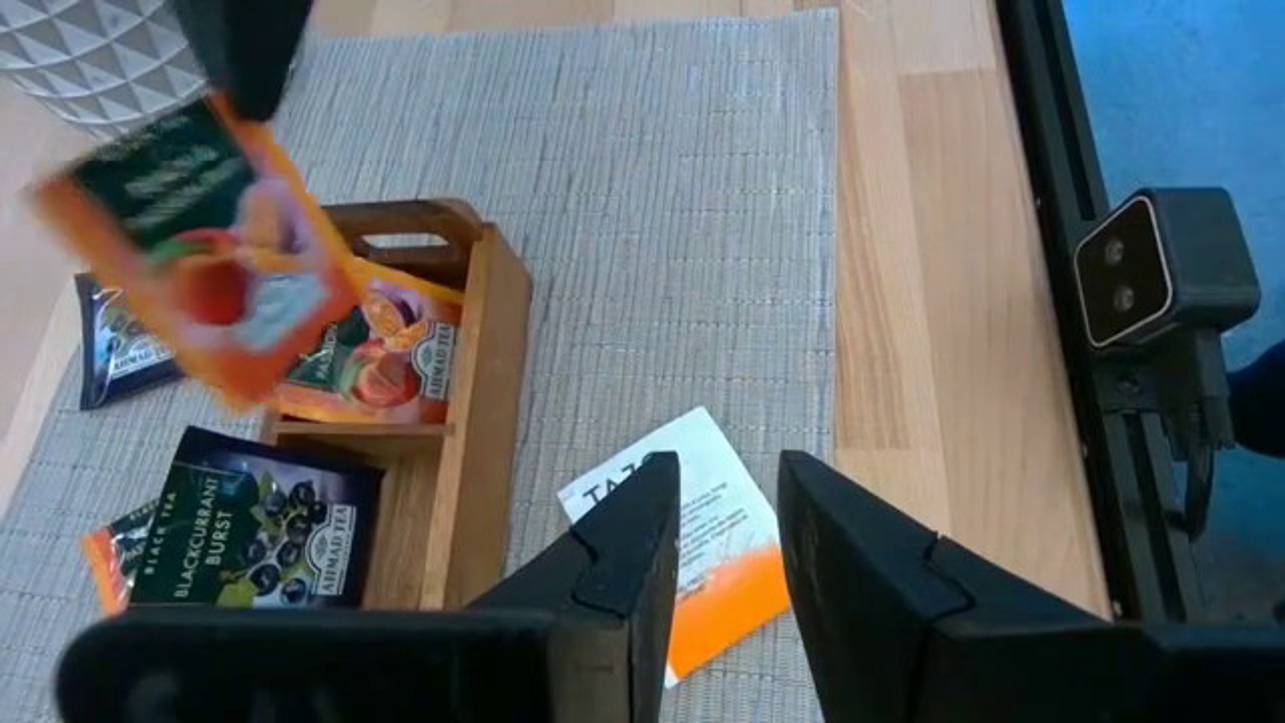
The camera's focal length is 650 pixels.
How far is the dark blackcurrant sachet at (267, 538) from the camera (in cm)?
22.6
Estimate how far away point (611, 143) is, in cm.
31.7
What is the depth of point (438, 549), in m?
0.21
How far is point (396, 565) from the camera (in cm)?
25.2
